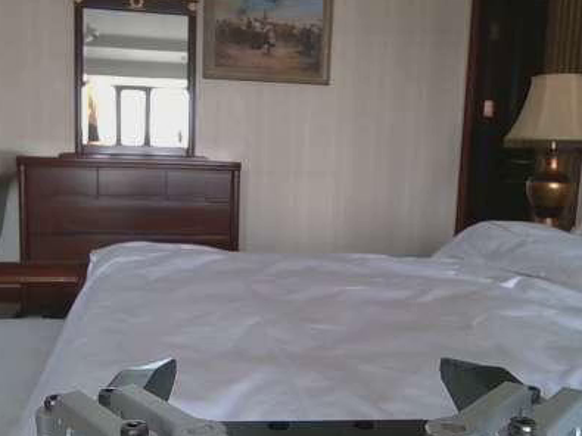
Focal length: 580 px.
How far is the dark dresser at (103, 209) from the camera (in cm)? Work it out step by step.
Actual size ≈ 113.6 cm
Opposite edges: (19, 208), (237, 211)
Size in pixels = √((237 - 19)² + (211 - 208)²) = 218 px
Distance from the camera = focal length × actual size / size in pixels = 580 × 113.6 / 218 = 302.2 cm
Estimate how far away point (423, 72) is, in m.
3.831
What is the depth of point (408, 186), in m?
3.911
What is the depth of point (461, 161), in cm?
391.5
